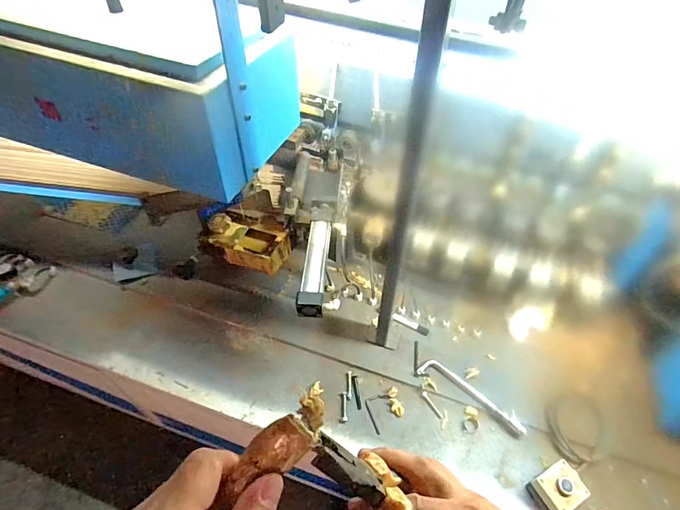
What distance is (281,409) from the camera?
0.879 metres

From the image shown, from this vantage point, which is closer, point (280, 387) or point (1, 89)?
point (1, 89)

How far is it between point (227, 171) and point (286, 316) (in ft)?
1.565

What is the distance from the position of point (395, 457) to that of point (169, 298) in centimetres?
88.6

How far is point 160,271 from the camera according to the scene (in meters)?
1.095

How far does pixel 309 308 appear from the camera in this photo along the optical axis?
29.94 inches

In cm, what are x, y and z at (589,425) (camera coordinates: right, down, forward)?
(55.3, 37.8, 82.0)

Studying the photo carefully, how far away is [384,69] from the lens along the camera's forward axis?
0.890 m

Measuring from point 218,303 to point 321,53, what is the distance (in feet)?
2.162

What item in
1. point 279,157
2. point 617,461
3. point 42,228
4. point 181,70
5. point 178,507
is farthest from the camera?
point 42,228

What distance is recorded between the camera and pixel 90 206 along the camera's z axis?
1.213m

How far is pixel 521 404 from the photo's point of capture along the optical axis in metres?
0.851

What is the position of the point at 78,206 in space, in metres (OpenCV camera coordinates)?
(-0.752, -0.139, 1.211)

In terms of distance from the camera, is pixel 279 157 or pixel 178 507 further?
pixel 279 157

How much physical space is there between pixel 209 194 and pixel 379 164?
48.5 cm

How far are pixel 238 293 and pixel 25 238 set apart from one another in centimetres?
63.4

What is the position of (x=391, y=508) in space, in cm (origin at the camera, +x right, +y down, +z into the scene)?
(3.5, 16.9, 26.0)

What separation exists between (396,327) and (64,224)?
98.6 centimetres

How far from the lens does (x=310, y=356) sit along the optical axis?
3.217ft

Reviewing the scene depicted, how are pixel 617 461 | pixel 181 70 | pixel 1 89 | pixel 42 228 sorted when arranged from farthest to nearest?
pixel 42 228 > pixel 617 461 > pixel 1 89 > pixel 181 70

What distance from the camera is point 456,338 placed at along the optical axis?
961mm

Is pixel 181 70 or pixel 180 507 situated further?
pixel 181 70

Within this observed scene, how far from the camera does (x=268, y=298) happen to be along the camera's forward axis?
1.046 metres
